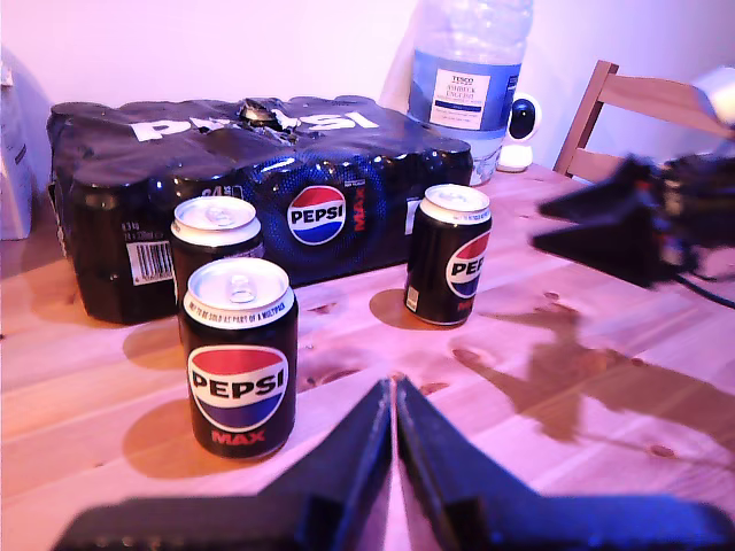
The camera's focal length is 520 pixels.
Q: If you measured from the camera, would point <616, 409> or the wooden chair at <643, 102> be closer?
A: Point <616, 409>
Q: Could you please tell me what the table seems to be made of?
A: The table seems to be made of light-coloured wood with visible knots.
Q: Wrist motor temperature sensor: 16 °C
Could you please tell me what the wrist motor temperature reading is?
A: 16 °C
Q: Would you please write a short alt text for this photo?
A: Three Pepsi Max cans stand on a table in front of a torn-open multipack, with a gripper in the foreground.
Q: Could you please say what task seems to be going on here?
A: Possibly picking up drink cans
